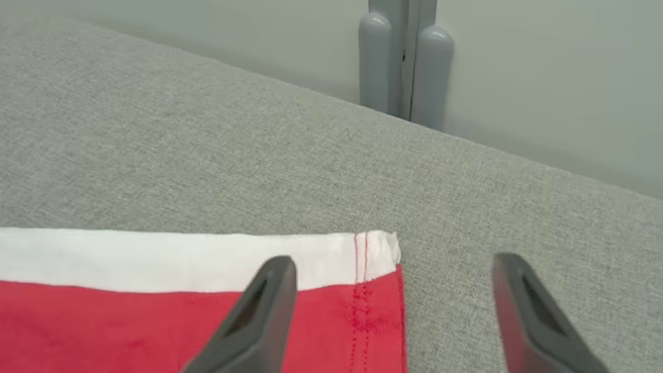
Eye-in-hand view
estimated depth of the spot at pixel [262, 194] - 243 mm
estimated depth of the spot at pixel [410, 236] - 224 mm
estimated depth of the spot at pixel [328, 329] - 187 mm
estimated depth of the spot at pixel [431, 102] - 616 mm
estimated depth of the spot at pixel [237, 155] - 263 mm
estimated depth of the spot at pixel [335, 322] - 188 mm
